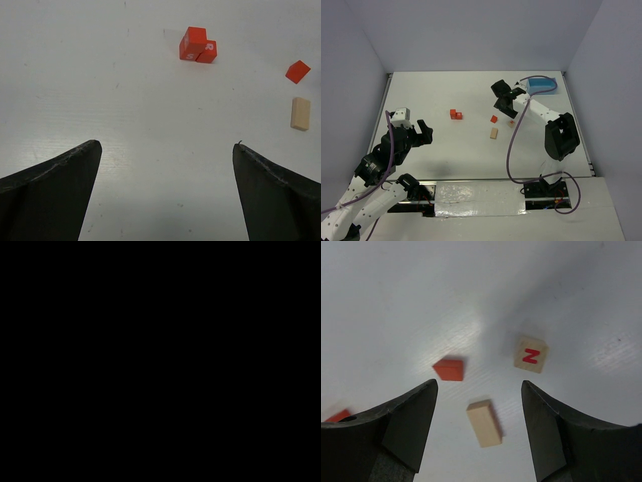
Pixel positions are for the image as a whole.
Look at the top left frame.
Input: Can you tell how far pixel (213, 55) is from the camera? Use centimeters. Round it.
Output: Close to 41cm.
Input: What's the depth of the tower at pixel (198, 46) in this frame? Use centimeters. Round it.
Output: Looks like 39cm.
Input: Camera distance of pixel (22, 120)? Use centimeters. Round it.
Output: Maybe 36cm.
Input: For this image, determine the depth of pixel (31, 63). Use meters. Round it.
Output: Around 0.38m.
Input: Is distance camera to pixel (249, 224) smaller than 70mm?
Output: No.
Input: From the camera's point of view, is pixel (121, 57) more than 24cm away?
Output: Yes.
